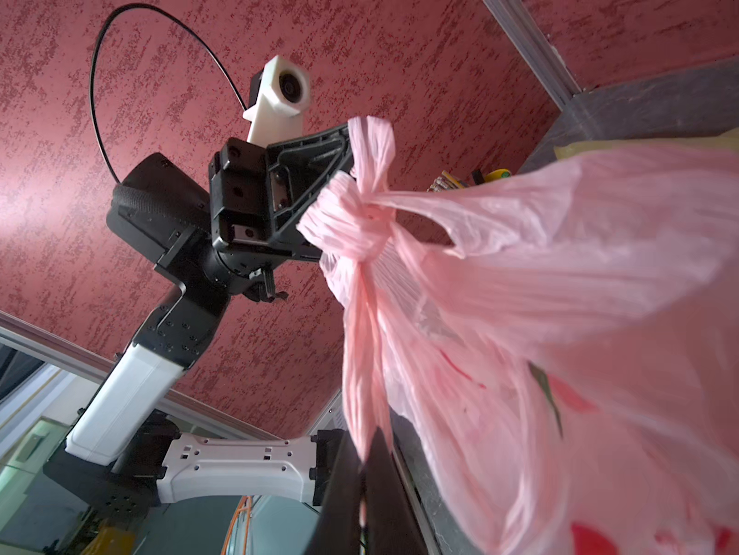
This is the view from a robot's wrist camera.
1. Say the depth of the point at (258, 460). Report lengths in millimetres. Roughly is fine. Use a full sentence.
The camera is separated from the point at (258, 460) by 407 mm.
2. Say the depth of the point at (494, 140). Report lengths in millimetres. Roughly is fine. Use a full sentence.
The camera is separated from the point at (494, 140) by 696 mm.
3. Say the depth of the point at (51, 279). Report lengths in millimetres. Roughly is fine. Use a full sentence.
The camera is separated from the point at (51, 279) by 557 mm.
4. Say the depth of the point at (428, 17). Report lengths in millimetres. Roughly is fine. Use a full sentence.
The camera is separated from the point at (428, 17) by 587 mm.
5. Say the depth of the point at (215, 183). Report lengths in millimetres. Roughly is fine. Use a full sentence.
The camera is separated from the point at (215, 183) by 194 mm.
